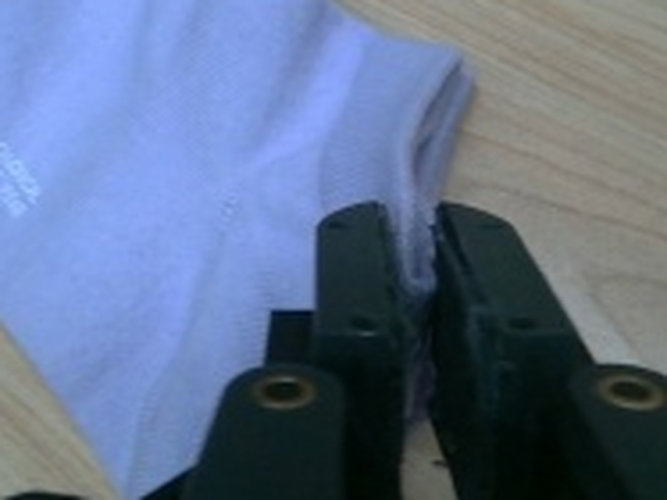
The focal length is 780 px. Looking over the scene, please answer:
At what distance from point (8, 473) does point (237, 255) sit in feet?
0.183

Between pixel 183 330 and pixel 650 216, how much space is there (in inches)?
3.20

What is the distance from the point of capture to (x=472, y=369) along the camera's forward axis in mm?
79

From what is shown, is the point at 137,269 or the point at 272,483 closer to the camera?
the point at 272,483

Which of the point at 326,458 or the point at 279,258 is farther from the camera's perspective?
the point at 279,258

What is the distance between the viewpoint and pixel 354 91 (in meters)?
0.137

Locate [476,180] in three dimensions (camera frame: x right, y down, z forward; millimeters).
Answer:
(26, -13, 139)

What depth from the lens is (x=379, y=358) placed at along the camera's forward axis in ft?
0.244

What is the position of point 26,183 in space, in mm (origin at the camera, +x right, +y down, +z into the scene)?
(-58, -13, 146)

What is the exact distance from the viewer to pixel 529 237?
5.33 inches

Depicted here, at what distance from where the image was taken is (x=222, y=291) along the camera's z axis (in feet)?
0.390

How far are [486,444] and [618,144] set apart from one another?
0.268 ft

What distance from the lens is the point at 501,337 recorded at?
0.075 metres

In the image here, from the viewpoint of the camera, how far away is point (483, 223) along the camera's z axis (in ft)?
0.317

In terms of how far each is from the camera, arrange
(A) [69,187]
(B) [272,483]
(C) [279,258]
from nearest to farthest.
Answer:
(B) [272,483], (C) [279,258], (A) [69,187]

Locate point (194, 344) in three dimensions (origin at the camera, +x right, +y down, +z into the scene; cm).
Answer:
(-2.1, 1.4, 11.6)

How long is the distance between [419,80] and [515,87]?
26 mm

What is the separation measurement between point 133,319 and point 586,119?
0.088m

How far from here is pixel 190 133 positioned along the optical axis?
14.0 centimetres

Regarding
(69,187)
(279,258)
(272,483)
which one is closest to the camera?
(272,483)

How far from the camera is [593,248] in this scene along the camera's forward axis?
13.3 centimetres

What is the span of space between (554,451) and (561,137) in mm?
80

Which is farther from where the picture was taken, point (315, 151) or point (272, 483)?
point (315, 151)
